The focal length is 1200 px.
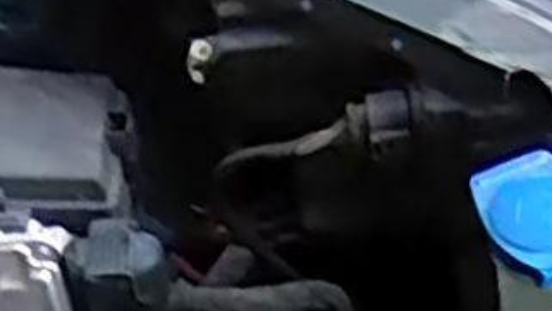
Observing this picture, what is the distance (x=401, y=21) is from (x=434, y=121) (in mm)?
55

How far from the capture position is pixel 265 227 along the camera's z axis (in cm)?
82.8

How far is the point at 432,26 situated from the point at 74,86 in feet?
0.797

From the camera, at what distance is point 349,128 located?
0.656m

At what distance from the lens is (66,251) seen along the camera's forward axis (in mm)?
678

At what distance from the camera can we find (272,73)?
689mm

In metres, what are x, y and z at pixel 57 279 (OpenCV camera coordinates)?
(-0.120, 0.069, 0.677)

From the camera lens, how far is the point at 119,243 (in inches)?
27.00

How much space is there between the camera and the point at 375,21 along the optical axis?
0.638 meters

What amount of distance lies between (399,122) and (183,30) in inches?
7.05

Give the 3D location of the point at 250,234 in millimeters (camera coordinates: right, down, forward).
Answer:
(-17, 53, 808)

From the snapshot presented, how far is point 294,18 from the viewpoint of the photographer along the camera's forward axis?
66.0 centimetres

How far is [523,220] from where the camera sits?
0.558 metres

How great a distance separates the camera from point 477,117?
24.33 inches

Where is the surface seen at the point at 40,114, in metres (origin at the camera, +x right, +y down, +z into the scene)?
(-0.140, -0.025, 0.735)
